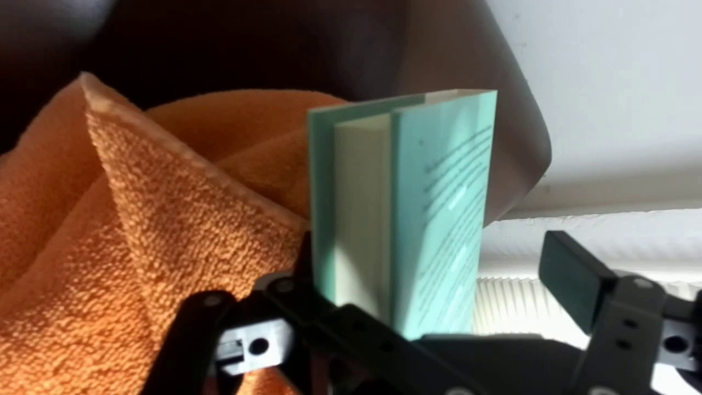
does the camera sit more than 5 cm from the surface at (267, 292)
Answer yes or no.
yes
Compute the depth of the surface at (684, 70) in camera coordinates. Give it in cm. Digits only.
52.6
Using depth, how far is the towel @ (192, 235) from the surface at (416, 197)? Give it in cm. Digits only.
7.7
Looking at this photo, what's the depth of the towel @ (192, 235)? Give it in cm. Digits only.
13.7
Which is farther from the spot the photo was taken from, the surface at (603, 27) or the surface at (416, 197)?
surface at (603, 27)
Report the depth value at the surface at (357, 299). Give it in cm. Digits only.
13.0
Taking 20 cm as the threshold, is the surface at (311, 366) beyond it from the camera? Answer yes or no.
no
